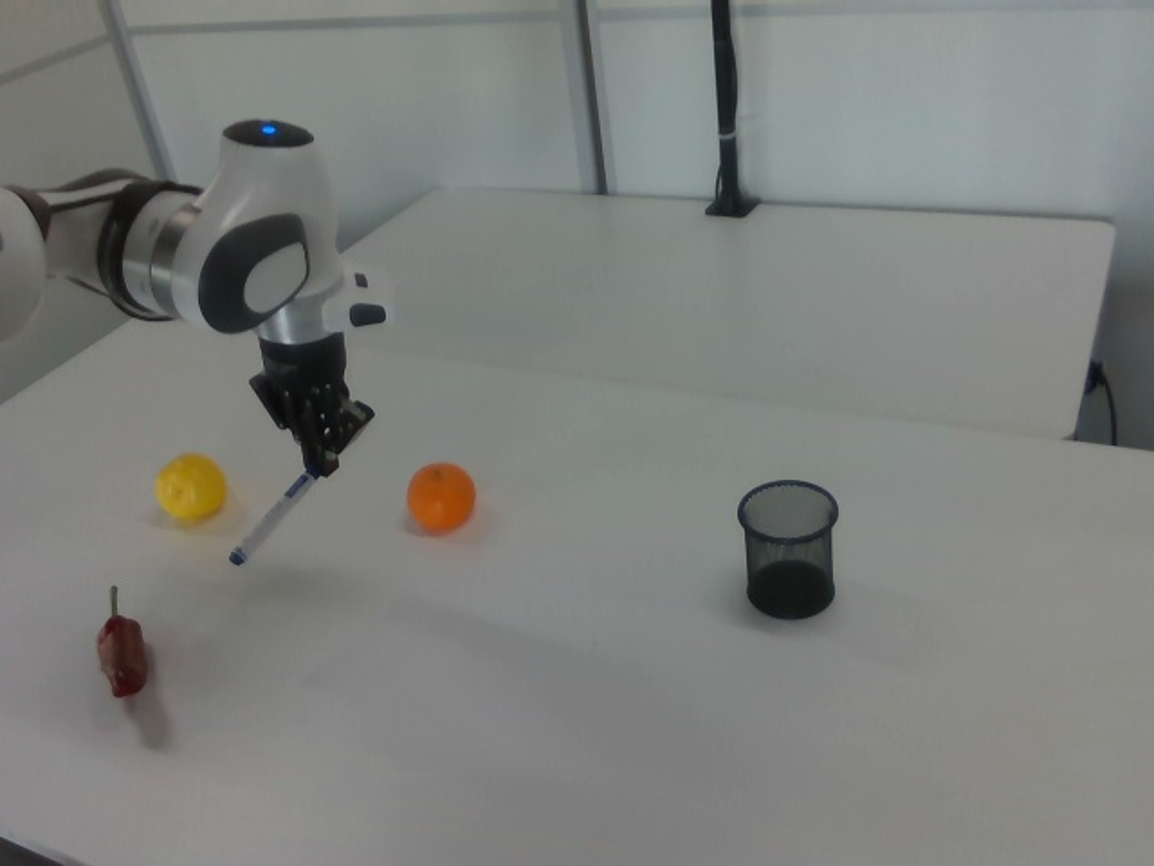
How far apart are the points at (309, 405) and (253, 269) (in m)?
0.217
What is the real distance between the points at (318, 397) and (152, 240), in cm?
24.1
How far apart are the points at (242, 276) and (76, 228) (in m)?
0.131
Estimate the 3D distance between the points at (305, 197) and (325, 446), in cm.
27.4
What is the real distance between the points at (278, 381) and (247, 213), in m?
0.201
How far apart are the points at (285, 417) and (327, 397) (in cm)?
6.8
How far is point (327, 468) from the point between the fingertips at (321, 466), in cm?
1.9
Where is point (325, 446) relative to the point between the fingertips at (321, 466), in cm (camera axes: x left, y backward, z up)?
-1.4, 4.4, 2.1
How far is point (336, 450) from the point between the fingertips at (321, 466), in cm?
6.0
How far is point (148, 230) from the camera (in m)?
0.825
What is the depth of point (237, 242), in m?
0.819
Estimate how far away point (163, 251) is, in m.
0.819
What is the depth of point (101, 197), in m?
0.841
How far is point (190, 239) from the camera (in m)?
0.814
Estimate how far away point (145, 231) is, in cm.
82.6
